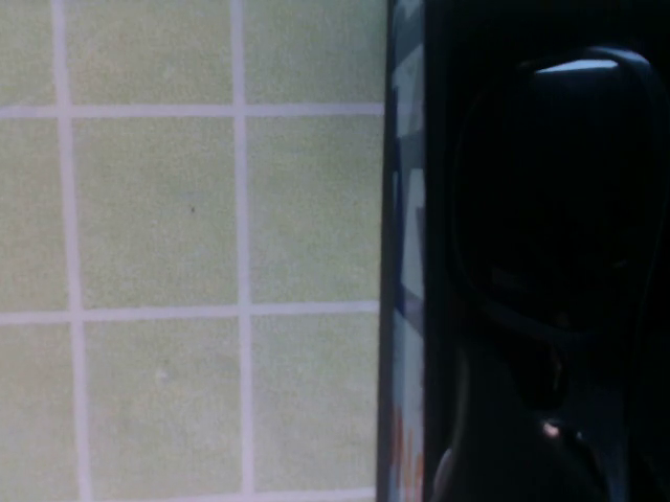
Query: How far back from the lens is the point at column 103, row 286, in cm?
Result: About 15.0 cm
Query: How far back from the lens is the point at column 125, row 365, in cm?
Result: About 15.3 cm
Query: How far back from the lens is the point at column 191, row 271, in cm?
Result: About 15.1 cm
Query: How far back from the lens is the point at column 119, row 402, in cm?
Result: About 15.4 cm
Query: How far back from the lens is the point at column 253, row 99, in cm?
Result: About 14.8 cm
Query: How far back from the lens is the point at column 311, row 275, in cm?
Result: About 15.3 cm
